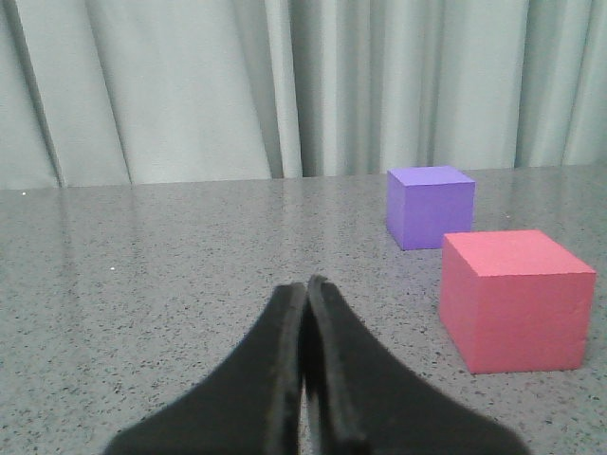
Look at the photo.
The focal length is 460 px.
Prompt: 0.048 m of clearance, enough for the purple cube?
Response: nope

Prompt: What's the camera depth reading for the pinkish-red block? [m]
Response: 0.236 m

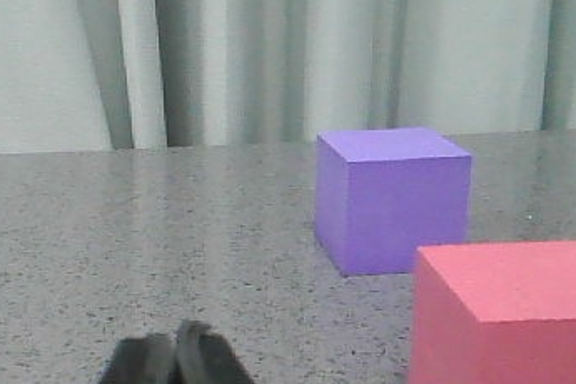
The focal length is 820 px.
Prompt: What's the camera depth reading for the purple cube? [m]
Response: 0.393 m

